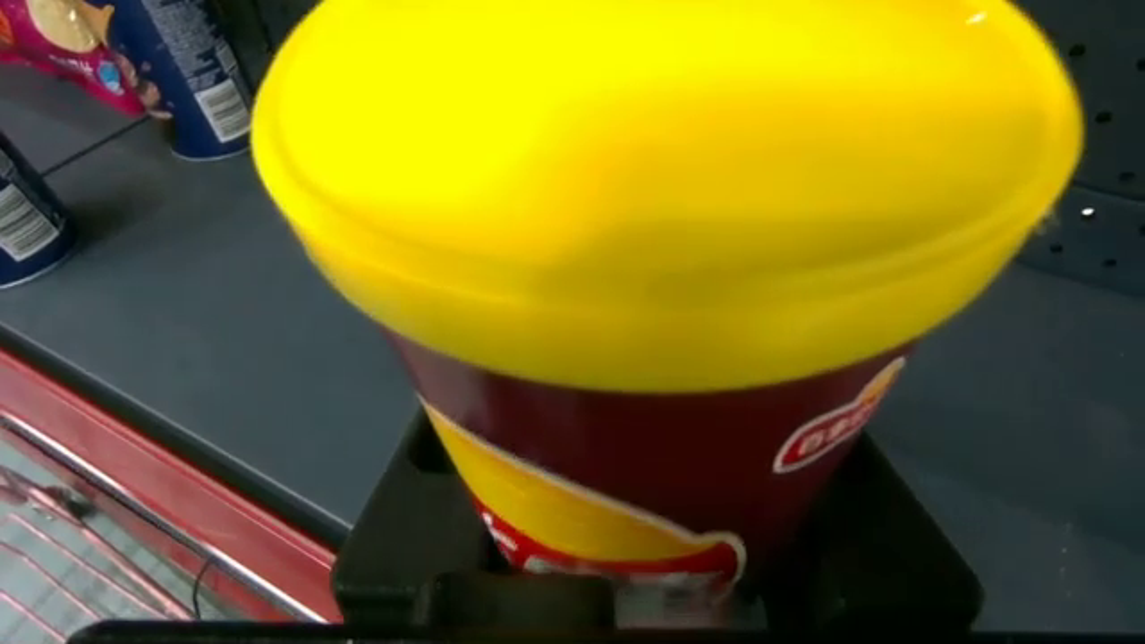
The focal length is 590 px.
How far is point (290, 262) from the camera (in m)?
0.324
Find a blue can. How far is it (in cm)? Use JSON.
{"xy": [165, 38], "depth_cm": 32.1}
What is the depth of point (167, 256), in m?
0.326
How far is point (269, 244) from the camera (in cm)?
33.3
